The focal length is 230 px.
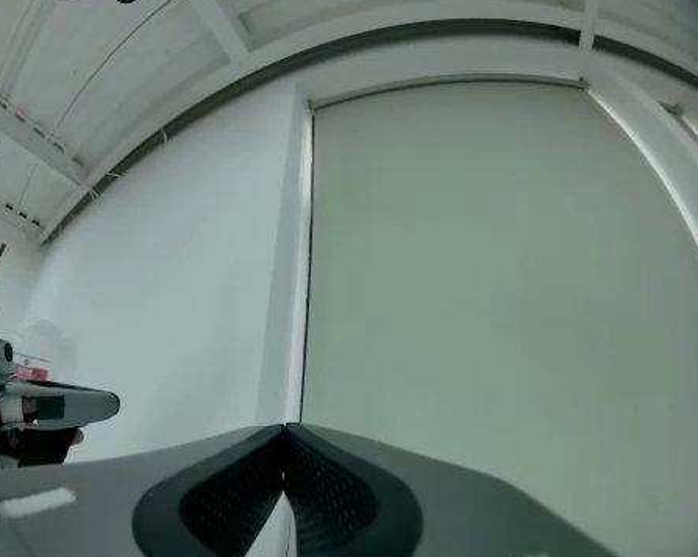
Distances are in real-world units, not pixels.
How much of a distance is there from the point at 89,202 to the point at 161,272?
230.0cm

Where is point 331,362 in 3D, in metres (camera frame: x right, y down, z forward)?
(-0.035, 0.196, 0.528)

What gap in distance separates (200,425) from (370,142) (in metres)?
1.083

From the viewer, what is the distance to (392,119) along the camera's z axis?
0.978m

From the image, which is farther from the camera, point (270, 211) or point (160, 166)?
point (160, 166)

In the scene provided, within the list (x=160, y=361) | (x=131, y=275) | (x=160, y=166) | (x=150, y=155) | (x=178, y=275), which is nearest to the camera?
(x=160, y=361)

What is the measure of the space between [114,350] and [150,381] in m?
0.269

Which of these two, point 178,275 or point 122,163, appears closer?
point 178,275

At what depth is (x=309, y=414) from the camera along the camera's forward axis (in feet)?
1.550

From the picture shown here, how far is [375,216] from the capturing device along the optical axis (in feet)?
2.371

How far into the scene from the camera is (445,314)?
548 mm

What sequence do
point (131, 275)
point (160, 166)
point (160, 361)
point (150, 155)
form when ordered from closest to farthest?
point (160, 361)
point (131, 275)
point (160, 166)
point (150, 155)

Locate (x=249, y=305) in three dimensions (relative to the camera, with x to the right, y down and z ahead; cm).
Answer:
(-21.3, 5.5, 47.1)

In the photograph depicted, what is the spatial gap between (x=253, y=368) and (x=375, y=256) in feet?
1.388

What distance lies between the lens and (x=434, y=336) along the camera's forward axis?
0.527 meters

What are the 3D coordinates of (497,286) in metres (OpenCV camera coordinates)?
(0.363, 0.011, 0.561)

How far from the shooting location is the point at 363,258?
656 mm

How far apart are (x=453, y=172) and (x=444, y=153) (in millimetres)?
106

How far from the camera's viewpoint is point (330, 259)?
26.47 inches

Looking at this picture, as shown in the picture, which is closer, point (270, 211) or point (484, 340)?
point (484, 340)

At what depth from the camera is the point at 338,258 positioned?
2.201 feet

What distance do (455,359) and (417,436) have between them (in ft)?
0.589

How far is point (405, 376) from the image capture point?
49.2 centimetres
